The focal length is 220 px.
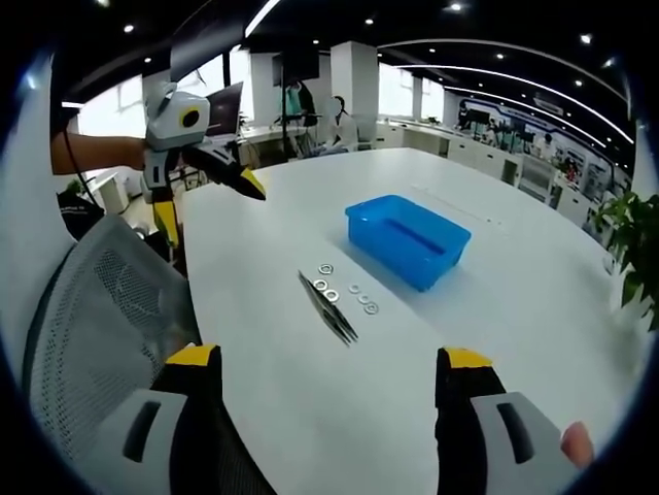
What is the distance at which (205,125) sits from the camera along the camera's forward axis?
0.672 feet

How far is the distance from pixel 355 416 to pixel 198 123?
34.8cm

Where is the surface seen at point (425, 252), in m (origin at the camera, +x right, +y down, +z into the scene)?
(0.151, -0.001, 0.327)

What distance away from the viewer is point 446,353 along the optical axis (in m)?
0.097

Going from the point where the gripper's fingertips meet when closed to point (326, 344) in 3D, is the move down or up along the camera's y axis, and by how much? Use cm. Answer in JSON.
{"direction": "down", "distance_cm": 3.1}

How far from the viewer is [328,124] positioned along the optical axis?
2.185m

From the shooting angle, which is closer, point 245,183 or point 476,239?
point 245,183

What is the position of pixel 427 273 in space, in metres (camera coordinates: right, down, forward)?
(0.115, 0.025, 0.242)

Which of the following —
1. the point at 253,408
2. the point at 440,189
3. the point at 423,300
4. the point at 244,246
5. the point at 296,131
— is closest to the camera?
the point at 253,408

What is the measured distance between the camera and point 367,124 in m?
2.332

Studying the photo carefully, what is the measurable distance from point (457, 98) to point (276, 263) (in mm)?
6802

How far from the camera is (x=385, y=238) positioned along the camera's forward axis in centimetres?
28.3

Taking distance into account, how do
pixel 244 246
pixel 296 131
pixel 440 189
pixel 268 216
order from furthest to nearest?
1. pixel 296 131
2. pixel 440 189
3. pixel 268 216
4. pixel 244 246

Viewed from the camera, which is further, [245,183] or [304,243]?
[304,243]

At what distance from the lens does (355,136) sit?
7.367 ft

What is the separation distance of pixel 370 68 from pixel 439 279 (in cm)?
466.2

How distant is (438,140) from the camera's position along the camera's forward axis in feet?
8.809

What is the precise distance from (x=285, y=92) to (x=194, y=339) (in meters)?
1.968

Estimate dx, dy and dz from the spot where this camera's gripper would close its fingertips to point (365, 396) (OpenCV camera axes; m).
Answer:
(0.026, 0.066, 0.036)

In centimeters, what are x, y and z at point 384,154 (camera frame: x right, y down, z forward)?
(25.0, -46.2, 92.9)

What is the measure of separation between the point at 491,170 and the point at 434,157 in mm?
1628

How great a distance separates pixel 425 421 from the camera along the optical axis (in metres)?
0.134

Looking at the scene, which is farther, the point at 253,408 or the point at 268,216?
the point at 268,216

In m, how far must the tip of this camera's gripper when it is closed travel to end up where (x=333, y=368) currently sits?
0.077

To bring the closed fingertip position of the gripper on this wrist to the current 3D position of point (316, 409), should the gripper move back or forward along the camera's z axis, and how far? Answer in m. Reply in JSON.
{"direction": "forward", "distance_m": 0.026}

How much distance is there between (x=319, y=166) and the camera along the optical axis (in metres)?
0.731

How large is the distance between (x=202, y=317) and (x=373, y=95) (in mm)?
4730
